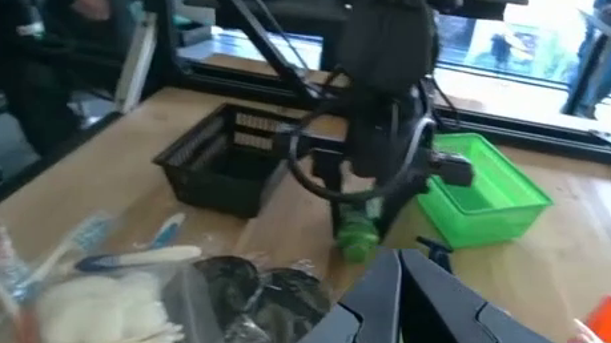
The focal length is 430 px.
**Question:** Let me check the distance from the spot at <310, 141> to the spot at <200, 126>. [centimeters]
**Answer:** Estimated: 15.3 centimeters.

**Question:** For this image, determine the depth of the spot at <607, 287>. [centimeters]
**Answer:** 38.1 centimeters from the camera.

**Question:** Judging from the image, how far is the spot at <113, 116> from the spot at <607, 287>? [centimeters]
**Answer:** My estimate is 61.4 centimeters.

